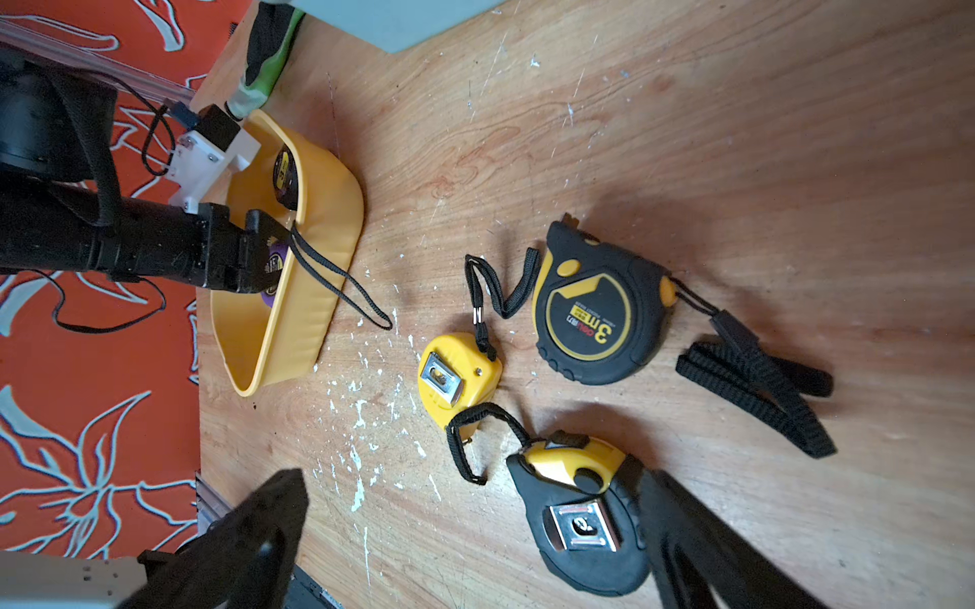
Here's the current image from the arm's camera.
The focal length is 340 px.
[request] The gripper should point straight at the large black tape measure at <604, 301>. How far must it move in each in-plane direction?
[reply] 2.2 inches right / 0.8 inches up
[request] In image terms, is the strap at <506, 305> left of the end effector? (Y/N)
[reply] N
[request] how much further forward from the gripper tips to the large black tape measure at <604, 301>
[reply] 2.8 inches
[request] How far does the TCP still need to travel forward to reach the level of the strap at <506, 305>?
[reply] 5.1 inches
